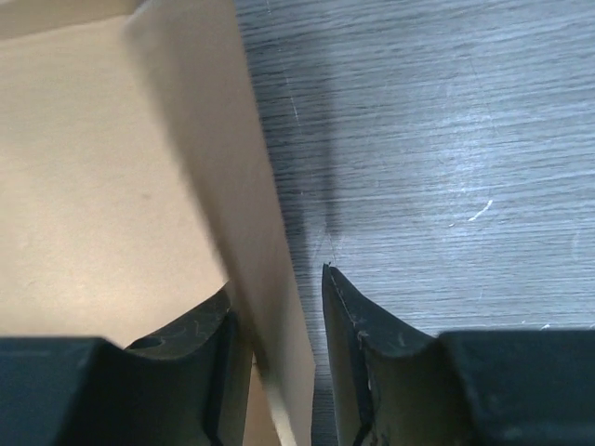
Out of the spot at x=76, y=212 and the spot at x=96, y=331, closest to the camera is the spot at x=76, y=212.
Measured point to point, the spot at x=76, y=212 and the spot at x=66, y=185 are 12 millimetres apart.
Measured from the camera, the spot at x=66, y=185 is 145 millimetres away.
The range offset of the spot at x=109, y=45 beyond the spot at x=205, y=334 is 38 millimetres.
The estimated distance from the spot at x=96, y=331 to the spot at x=205, y=334 is 144 millimetres.
